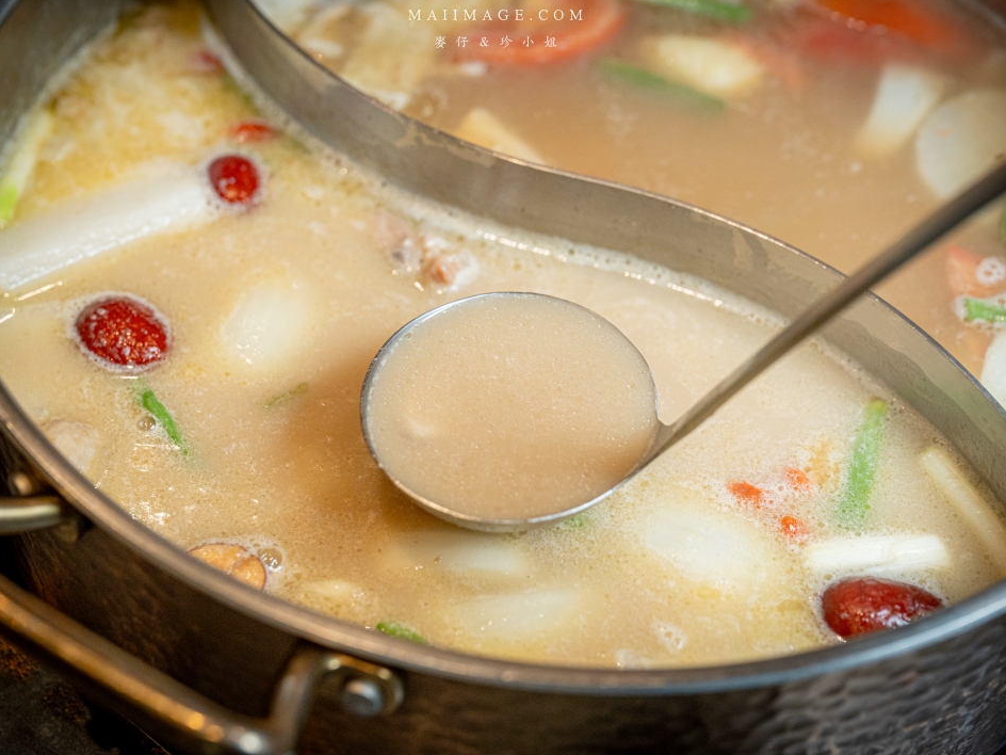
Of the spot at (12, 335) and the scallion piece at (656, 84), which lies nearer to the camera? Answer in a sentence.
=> Of the spot at (12, 335) and the scallion piece at (656, 84), the one in front from the camera's view is the spot at (12, 335).
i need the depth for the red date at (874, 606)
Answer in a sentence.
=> The estimated depth of the red date at (874, 606) from the camera is 39.4 cm.
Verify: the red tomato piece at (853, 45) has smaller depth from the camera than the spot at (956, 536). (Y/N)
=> N
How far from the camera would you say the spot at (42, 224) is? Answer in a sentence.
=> In camera coordinates, the spot at (42, 224) has a depth of 46.2 cm.
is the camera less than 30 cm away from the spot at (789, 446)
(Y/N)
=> N
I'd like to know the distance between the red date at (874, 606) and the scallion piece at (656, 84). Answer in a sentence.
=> Taking depth into account, the red date at (874, 606) and the scallion piece at (656, 84) are 22.9 cm apart.
